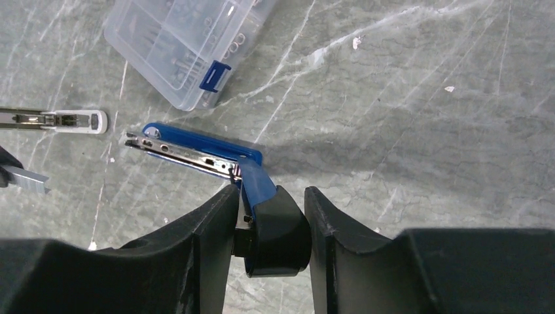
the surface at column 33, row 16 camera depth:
416 mm
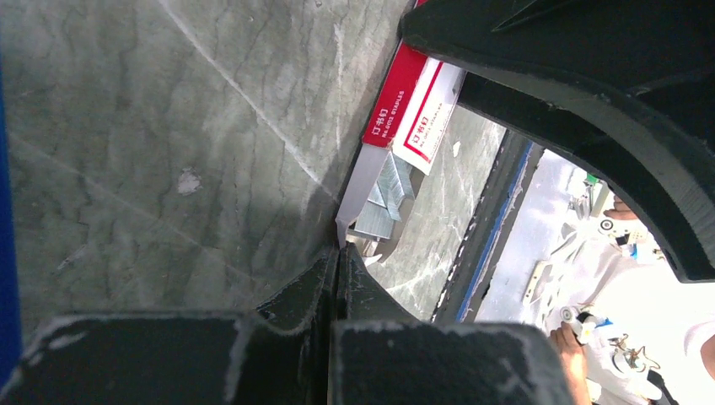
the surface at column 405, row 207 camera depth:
171 mm
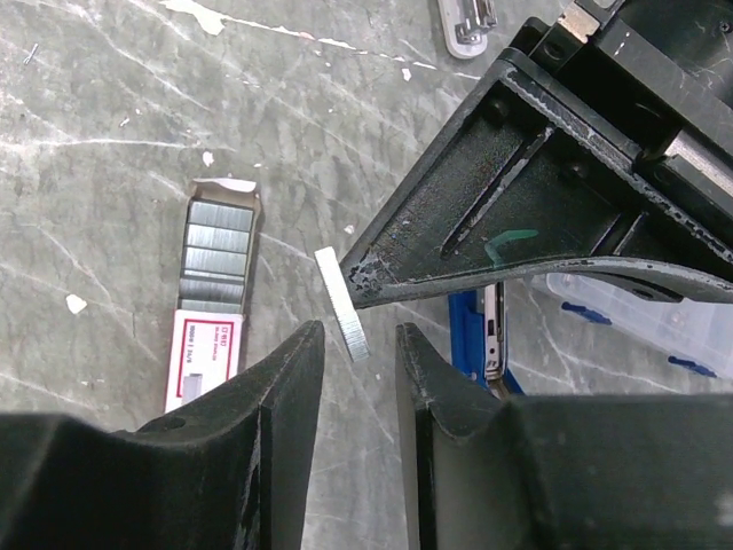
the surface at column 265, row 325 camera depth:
303 mm
